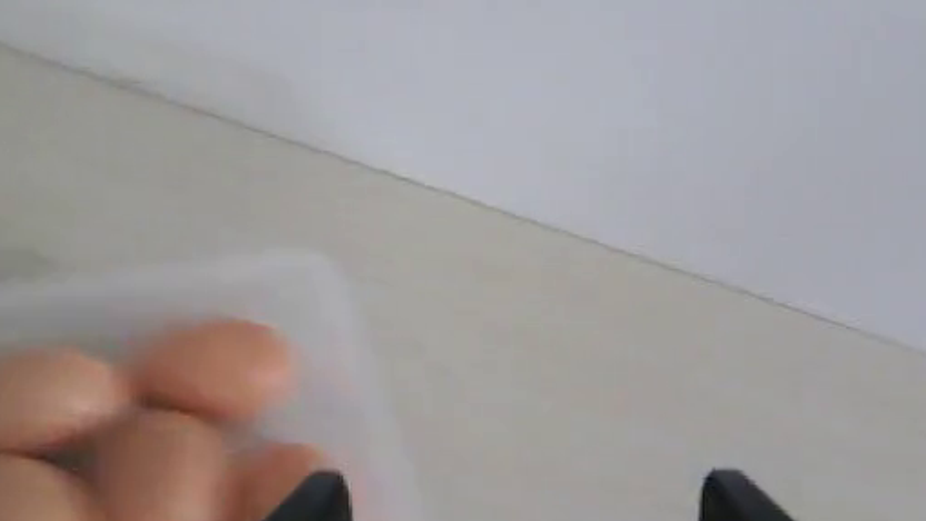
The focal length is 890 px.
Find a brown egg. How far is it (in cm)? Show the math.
Position in the image: (39, 398)
Edge pixels: (46, 349), (46, 451)
Apparent size = 451 - 349 = 102 px
True size ≈ 3.6 cm
Depth = focal length · true size / apparent size = 890 · 3.6 / 102 = 31.4 cm
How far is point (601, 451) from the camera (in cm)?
43.5
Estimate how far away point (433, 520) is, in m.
0.38
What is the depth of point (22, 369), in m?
0.30
